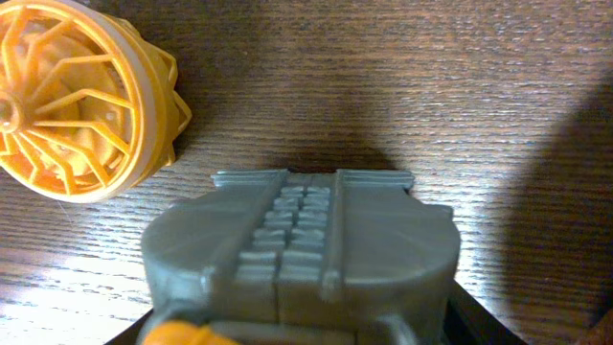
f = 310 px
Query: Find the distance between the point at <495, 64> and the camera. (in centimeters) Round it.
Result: 9 centimeters.
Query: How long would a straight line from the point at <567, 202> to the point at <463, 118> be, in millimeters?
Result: 42 millimeters.
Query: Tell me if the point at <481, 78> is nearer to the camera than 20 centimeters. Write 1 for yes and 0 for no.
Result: 1
